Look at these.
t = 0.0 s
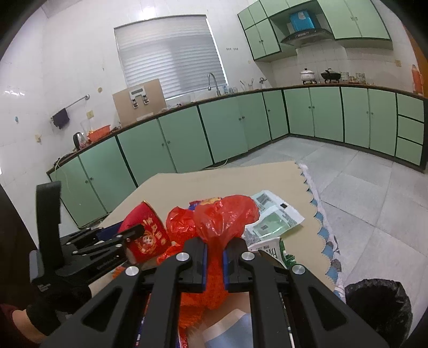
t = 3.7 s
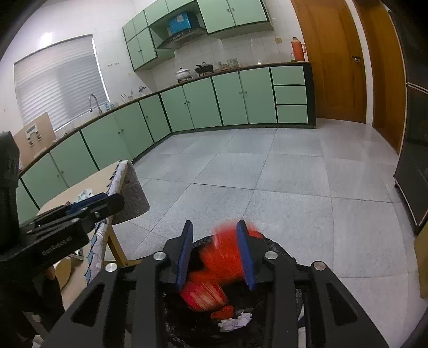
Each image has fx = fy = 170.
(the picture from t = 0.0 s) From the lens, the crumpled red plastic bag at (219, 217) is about 0.10 meters away.
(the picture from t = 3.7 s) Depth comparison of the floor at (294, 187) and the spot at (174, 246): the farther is the floor at (294, 187).
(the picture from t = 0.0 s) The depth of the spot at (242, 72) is 2.25 meters.
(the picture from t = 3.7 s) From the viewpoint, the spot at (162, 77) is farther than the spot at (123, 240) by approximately 1.66 meters.
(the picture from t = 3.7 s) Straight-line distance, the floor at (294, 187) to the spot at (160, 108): 2.28 meters.
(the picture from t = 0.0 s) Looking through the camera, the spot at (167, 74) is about 1.81 meters away.
